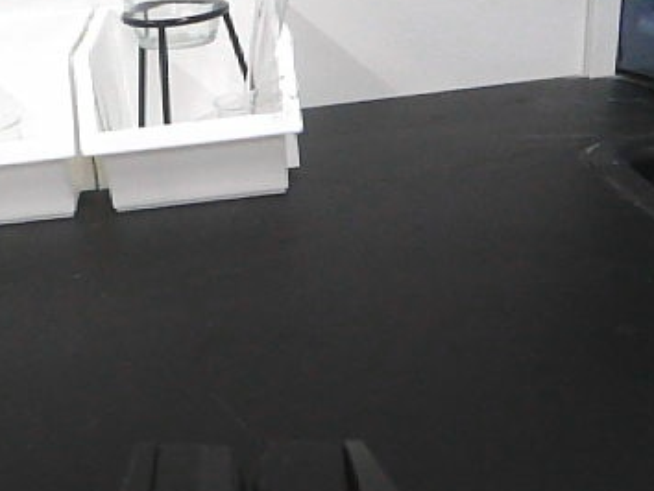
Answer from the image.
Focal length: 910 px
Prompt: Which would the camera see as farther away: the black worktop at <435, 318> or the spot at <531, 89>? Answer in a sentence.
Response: The spot at <531, 89> is the farther one.

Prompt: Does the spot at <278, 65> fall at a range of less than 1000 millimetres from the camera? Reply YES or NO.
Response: YES.

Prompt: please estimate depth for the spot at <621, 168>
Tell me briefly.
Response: Around 676 millimetres.

